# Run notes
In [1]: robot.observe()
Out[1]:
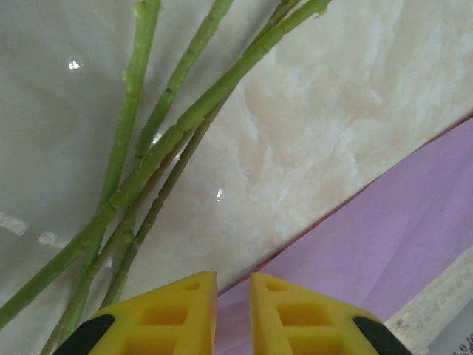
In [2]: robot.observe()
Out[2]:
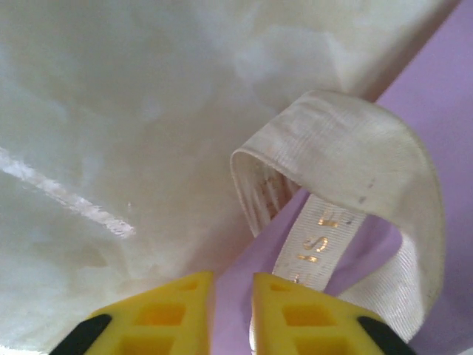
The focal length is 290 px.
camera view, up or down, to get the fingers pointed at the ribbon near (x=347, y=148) up
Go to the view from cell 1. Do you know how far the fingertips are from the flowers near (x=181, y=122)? 5.7cm
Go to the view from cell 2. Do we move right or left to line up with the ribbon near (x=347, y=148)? right
